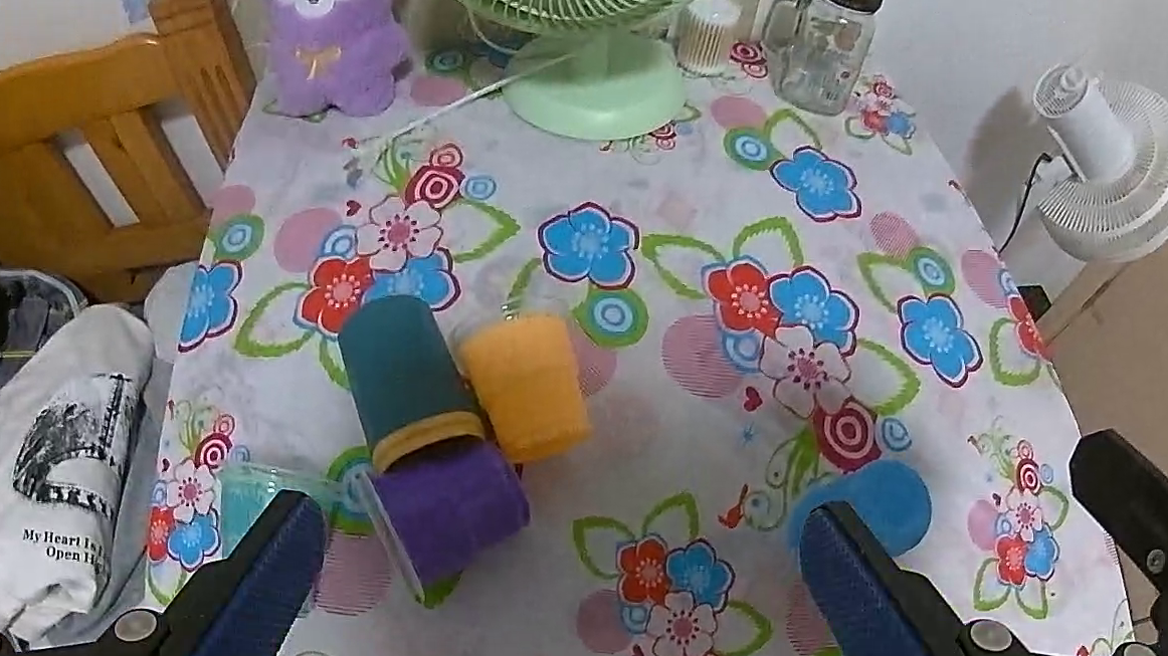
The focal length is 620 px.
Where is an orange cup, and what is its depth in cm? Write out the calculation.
Position in the image: (521, 366)
Edges: (479, 401), (578, 373)
Size in pixels = √((578 - 479)² + (401 - 373)²) = 103 px
True size ≈ 5.8 cm
Distance = focal length · true size / size in pixels = 620 · 5.8 / 103 = 34.9 cm
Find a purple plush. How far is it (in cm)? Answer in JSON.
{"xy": [337, 48], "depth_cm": 48.5}
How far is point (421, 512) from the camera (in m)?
0.291
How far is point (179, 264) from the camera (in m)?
0.737
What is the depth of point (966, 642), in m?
0.063
